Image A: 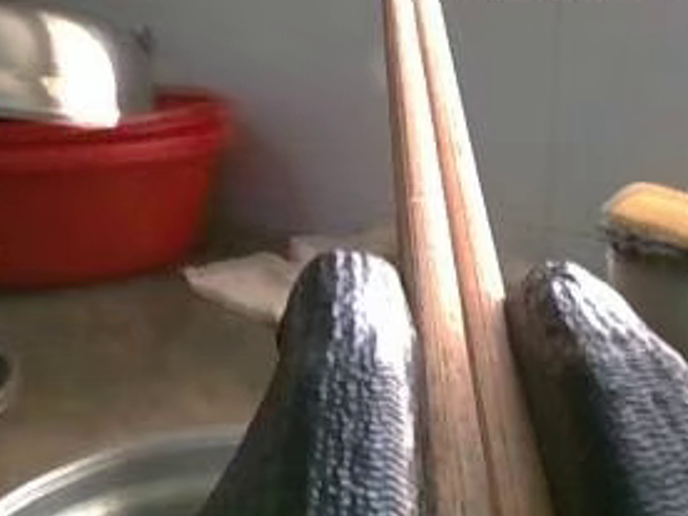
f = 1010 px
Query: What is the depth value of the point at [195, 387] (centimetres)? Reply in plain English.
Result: About 47.0 cm from the camera.
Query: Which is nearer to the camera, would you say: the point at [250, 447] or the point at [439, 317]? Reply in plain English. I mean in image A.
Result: The point at [250, 447].
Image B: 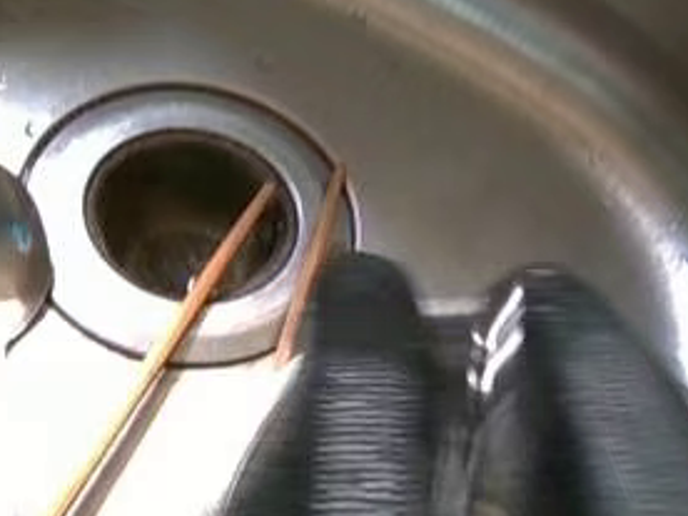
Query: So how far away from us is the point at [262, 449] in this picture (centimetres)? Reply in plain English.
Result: Roughly 7.1 cm.
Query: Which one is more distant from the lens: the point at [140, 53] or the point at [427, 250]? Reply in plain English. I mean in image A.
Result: That would be the point at [140, 53].
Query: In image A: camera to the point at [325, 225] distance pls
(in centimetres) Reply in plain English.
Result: Approximately 77.1 cm.
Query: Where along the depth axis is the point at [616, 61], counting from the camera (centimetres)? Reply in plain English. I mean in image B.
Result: Maybe 34.4 cm.
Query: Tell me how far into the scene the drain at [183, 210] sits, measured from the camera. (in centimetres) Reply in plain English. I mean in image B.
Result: The camera is 33.0 cm from the drain at [183, 210].
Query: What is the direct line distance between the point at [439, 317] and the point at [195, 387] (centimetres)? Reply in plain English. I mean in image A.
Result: I get 38.7 cm.
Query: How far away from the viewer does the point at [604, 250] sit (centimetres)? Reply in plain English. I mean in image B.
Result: Looks like 33.6 cm.
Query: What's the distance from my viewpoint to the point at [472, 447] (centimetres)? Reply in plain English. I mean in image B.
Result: Close to 8.0 cm.
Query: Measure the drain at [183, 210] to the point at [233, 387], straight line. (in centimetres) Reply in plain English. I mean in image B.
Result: It comes to 6.6 cm.
